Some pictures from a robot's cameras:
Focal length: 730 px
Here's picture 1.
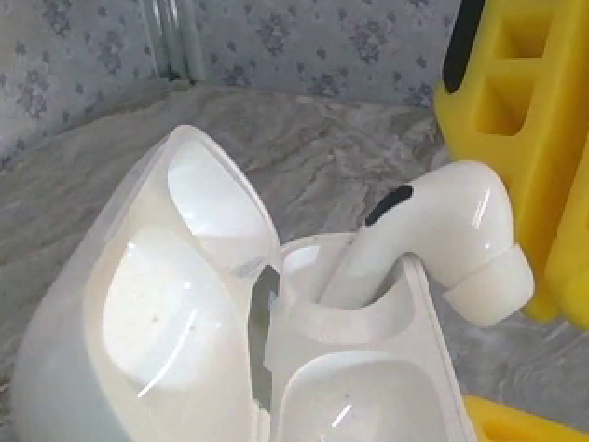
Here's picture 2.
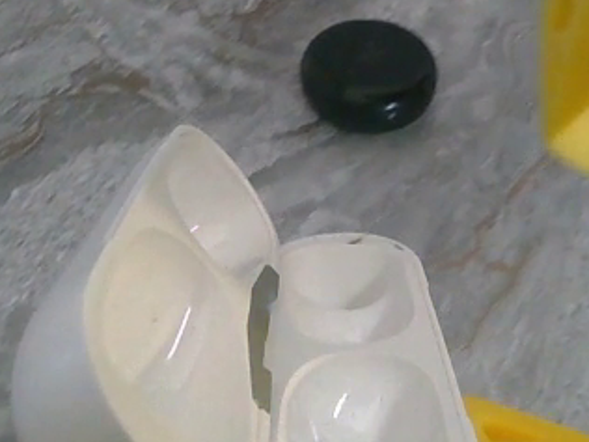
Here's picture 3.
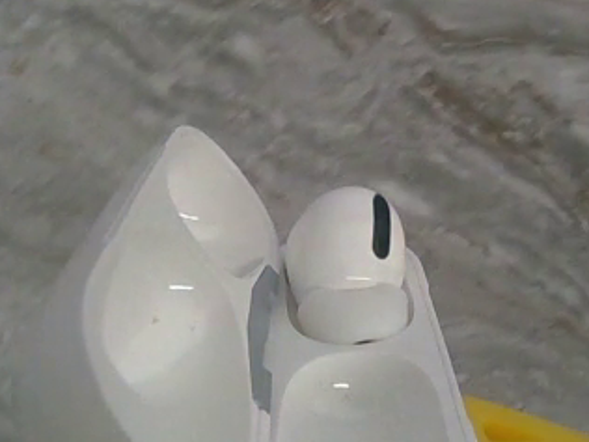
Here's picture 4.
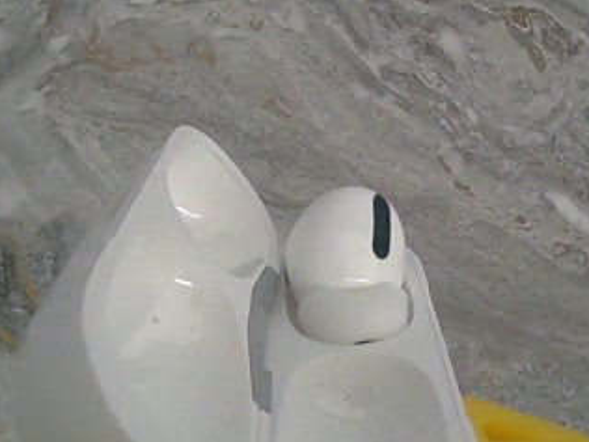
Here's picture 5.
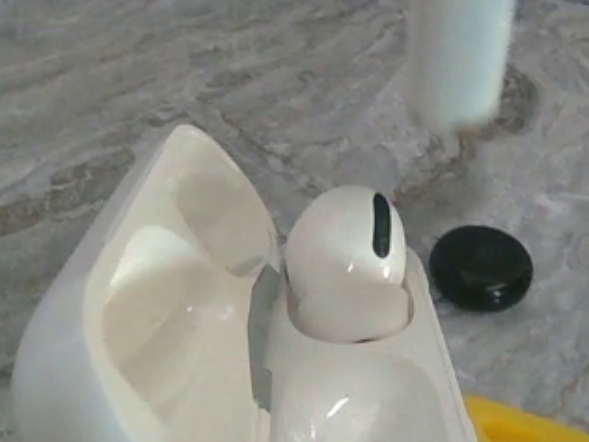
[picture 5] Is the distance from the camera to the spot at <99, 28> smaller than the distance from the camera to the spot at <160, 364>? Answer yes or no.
no

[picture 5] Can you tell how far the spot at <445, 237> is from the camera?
around 361 millimeters

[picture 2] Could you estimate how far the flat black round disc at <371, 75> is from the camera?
around 250 millimeters

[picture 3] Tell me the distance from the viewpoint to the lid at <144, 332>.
around 61 millimeters

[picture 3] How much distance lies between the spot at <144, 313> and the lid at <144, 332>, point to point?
around 2 millimeters

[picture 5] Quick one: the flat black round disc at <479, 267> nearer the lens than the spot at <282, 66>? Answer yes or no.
yes

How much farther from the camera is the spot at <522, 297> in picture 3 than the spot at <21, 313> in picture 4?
88 millimeters

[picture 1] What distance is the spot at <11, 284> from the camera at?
around 508 millimeters

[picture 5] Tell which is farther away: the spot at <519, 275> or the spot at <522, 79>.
the spot at <522, 79>

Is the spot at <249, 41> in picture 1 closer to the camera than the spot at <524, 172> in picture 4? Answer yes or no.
no

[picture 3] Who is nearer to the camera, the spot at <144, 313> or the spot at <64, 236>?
the spot at <144, 313>

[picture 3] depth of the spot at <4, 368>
around 257 millimeters

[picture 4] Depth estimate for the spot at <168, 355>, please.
around 62 millimeters

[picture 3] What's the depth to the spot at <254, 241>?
around 86 millimeters

